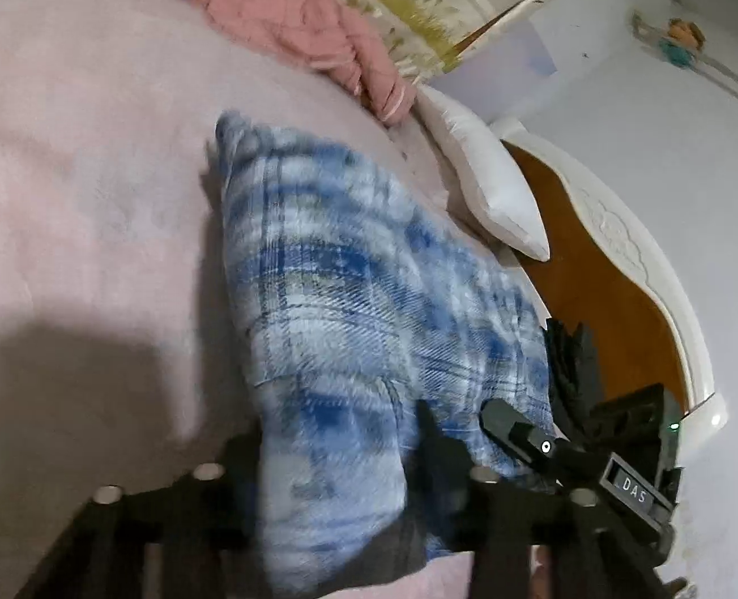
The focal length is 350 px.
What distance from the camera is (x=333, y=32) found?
75.0 centimetres

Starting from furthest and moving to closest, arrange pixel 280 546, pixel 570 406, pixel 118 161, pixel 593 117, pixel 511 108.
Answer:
pixel 511 108 → pixel 593 117 → pixel 570 406 → pixel 118 161 → pixel 280 546

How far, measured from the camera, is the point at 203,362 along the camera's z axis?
0.134m

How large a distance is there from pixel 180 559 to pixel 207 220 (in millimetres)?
182

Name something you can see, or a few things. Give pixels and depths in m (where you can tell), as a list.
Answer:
- wooden headboard (617, 291): 0.906 m
- folded blue plaid garment (345, 279): 0.124 m
- crumpled pink quilt (299, 13)
- pink bed (33, 166)
- white pillow (486, 189): 0.815 m

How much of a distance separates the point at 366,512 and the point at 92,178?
0.199 m

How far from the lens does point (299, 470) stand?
0.080 m

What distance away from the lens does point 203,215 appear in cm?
18.7

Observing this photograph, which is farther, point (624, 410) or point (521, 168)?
point (521, 168)

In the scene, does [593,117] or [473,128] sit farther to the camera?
[593,117]

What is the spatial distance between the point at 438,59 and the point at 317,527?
4.504 feet

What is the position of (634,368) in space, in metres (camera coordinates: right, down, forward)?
(0.795, 0.189, 0.804)

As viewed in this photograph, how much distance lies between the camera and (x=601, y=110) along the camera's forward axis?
111.4 centimetres

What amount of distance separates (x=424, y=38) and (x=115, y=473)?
1.343m

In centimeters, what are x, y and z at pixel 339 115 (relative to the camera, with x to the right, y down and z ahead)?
(-5.6, -39.0, 66.7)

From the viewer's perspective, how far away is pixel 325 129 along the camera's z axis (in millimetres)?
527

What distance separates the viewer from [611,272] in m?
0.932

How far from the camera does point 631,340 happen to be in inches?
32.82
